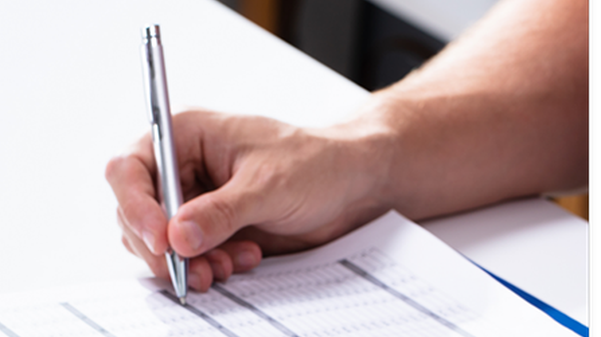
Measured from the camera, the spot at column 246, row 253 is 91.6 centimeters away.
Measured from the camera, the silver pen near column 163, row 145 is 91.5 centimeters away.
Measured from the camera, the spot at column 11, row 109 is 110.2 centimeters away.
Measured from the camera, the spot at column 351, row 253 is 93.3 centimeters away.
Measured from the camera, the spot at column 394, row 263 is 91.3 centimeters away.
